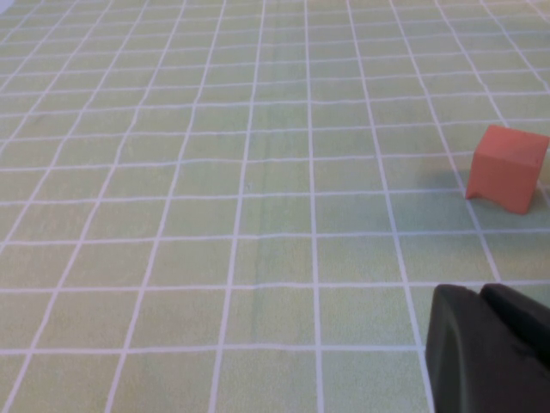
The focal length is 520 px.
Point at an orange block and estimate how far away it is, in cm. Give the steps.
Position in the image: (507, 168)
Opposite edges: (495, 202), (517, 130)
Size in the image = sqrt((517 - 495)^2 + (202 - 130)^2) = 75 px
Actual size ≈ 4.7 cm
Distance = focal length * actual size / size in the image = 520 * 4.7 / 75 = 32.6 cm
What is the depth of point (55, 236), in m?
0.344
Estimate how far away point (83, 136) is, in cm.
43.7
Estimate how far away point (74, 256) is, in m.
0.328
